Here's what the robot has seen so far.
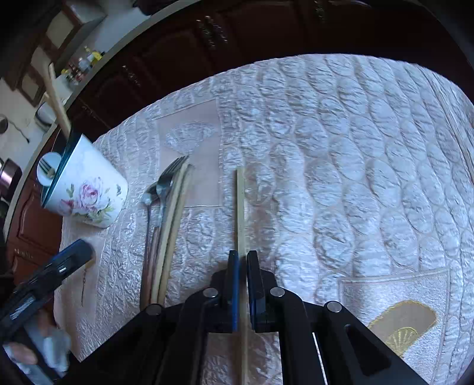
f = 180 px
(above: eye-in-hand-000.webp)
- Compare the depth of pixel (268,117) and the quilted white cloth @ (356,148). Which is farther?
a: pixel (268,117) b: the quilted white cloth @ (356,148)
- a: pixel (268,117)
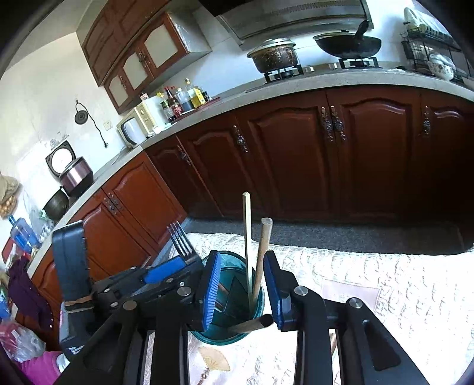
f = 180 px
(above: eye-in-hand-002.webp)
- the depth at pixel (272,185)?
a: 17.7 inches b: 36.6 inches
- b: 36.6 inches
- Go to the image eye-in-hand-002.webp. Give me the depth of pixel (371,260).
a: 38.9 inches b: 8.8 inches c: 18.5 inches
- b: 8.8 inches
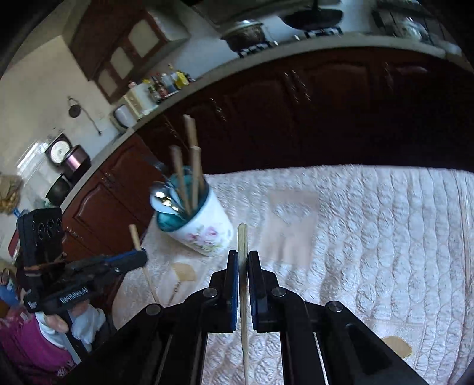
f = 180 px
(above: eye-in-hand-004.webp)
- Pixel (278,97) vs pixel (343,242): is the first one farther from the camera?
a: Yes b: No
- a: Yes
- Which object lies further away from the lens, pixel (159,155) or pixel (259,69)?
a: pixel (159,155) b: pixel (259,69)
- a: pixel (159,155)
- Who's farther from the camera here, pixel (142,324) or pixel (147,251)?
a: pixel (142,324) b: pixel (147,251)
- b: pixel (147,251)
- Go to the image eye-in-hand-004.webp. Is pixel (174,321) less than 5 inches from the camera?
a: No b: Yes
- b: Yes
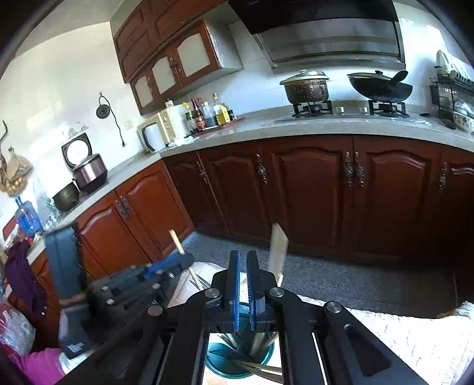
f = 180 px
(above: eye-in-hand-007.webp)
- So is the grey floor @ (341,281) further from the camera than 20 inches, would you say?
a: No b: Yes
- b: Yes
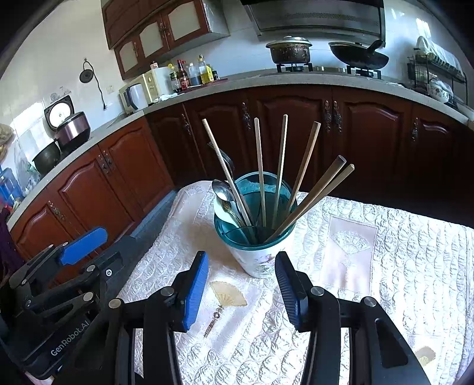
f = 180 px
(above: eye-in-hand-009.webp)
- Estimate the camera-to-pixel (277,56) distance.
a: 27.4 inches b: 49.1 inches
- a: 27.4 inches
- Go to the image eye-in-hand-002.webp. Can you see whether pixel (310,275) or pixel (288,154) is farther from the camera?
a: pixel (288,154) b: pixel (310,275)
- a: pixel (288,154)
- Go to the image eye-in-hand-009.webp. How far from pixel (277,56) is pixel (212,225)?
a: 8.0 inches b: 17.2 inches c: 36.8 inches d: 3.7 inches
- c: 36.8 inches
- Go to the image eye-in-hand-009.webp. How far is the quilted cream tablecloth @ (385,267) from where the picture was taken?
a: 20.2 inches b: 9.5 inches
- b: 9.5 inches
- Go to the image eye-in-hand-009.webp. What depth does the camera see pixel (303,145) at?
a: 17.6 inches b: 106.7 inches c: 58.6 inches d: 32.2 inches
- d: 32.2 inches
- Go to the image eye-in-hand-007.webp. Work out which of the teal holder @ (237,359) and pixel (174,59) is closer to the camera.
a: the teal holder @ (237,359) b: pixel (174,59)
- a: the teal holder @ (237,359)
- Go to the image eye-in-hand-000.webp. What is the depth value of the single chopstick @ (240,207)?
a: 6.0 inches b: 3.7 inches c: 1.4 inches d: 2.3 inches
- a: 6.0 inches
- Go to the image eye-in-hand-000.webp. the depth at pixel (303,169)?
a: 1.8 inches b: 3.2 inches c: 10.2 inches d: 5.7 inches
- d: 5.7 inches
